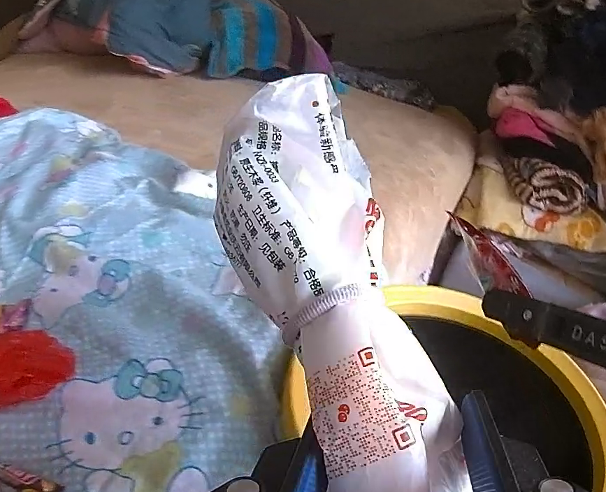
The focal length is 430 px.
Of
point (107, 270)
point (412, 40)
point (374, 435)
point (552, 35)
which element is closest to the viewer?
point (374, 435)

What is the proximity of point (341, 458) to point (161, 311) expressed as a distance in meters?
0.242

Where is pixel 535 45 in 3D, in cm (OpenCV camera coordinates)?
(53.5, -52.2, 87.3)

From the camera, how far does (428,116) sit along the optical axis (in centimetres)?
119.9

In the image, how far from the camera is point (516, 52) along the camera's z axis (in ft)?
2.903

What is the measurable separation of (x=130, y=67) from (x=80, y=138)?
0.682m

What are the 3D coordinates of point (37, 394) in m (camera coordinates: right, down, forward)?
(-0.156, 0.075, 0.201)

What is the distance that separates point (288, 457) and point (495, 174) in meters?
1.037

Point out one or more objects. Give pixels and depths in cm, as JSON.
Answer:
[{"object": "white bag", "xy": [324, 283], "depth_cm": 12.1}]

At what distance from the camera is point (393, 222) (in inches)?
23.41

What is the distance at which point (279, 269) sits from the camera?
0.124 metres

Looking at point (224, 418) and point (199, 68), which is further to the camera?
point (199, 68)

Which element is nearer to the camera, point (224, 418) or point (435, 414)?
point (435, 414)

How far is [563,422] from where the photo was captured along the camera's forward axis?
30.7cm

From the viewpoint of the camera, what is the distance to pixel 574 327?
0.499ft

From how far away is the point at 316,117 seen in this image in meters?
0.141

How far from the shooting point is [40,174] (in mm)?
448

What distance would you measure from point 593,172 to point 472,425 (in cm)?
102.2
